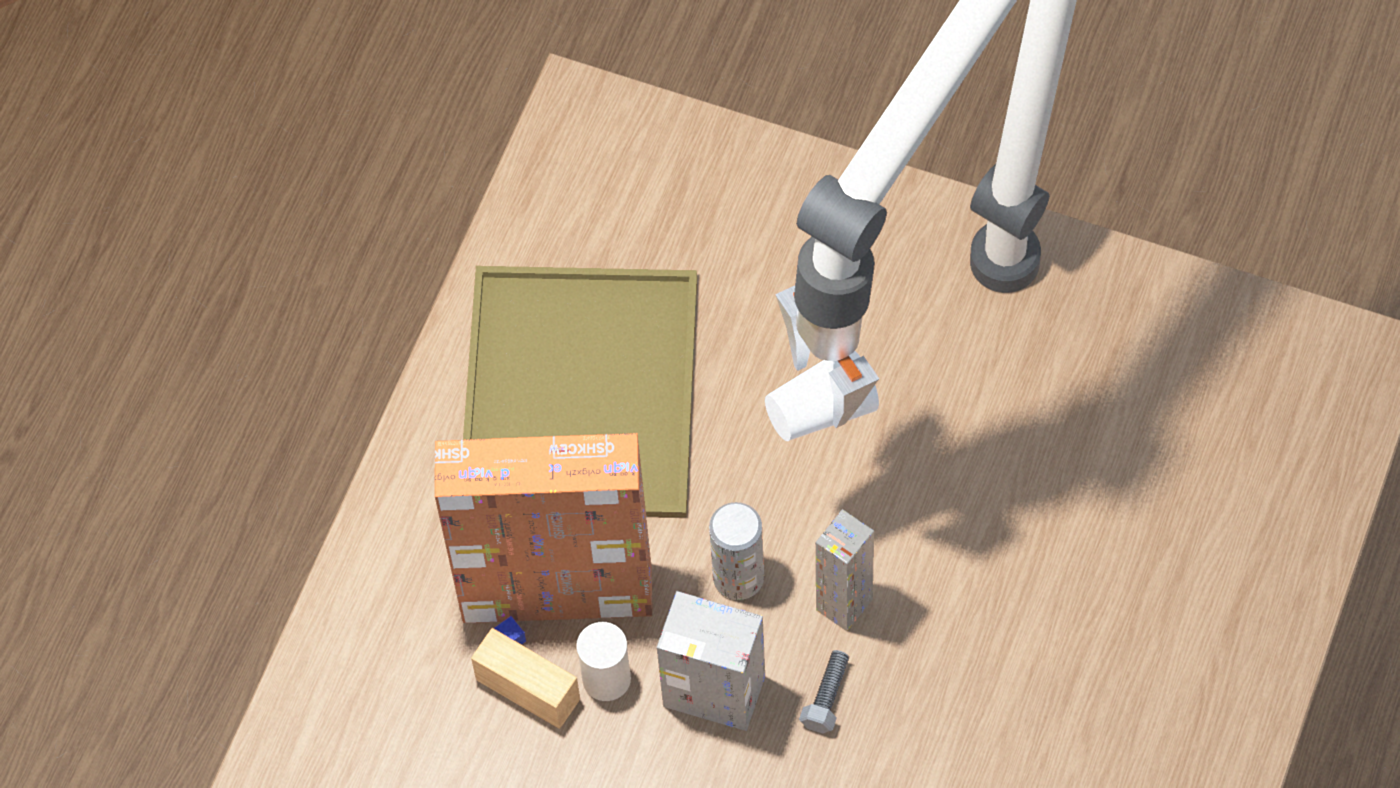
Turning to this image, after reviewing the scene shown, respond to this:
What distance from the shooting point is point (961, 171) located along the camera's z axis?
16.564 feet

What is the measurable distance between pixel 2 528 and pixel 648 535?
1.181 metres

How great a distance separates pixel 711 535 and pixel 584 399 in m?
0.286

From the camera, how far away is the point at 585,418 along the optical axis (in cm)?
407.7

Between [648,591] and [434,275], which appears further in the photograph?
[434,275]

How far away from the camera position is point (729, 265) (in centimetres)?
415.5

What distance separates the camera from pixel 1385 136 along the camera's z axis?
5.052m

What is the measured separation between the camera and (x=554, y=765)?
390.9 cm

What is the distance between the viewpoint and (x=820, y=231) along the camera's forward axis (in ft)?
11.543

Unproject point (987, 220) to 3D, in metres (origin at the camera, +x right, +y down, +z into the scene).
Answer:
(0.301, -0.181, 4.056)

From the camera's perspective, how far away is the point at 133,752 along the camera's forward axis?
15.511ft

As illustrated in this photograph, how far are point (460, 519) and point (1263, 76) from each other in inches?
68.77

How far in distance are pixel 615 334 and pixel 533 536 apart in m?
0.393

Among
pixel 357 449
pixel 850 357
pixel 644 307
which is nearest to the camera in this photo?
pixel 850 357

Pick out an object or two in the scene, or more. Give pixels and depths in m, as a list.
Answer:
- cylinder (604, 661): 3.861 m
- cup (810, 402): 3.774 m

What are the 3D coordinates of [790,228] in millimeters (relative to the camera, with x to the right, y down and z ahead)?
(97, -178, 4173)

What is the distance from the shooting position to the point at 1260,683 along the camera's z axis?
3925mm

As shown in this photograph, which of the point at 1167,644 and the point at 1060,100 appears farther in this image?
the point at 1060,100
